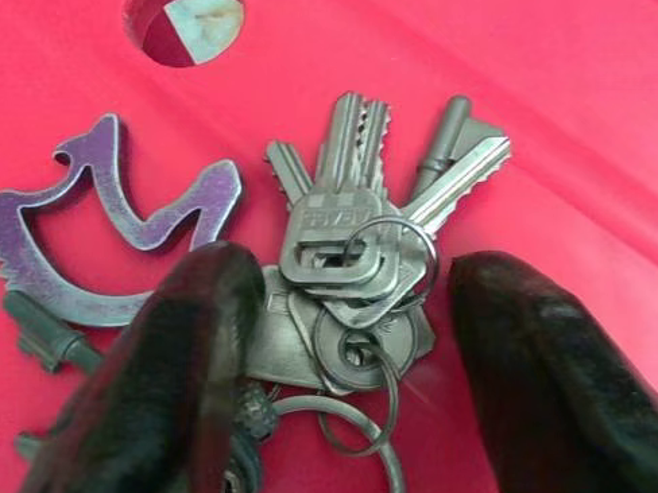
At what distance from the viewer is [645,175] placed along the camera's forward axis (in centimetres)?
10.2

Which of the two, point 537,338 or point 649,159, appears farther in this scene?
point 649,159

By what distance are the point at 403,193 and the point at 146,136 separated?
0.192 ft

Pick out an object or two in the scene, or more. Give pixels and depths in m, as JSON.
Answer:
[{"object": "purple bird-shaped tag", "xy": [108, 233], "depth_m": 0.116}]

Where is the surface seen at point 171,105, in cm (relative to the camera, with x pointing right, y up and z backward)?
(-3.6, 3.2, -12.3)

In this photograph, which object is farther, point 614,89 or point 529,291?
point 614,89

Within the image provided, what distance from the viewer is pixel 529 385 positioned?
68mm

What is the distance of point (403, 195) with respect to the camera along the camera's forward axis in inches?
4.42

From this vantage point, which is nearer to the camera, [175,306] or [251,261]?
[175,306]

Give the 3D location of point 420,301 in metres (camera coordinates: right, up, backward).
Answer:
(0.017, -0.010, -0.099)

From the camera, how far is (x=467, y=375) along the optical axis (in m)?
0.089

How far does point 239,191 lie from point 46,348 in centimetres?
4.7

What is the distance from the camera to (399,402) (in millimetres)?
97

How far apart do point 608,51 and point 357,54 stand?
5.2 cm

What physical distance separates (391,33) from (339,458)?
8.9cm

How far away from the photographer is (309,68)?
12.0 cm

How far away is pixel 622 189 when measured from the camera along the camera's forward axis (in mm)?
101

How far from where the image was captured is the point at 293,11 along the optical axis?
12.4cm
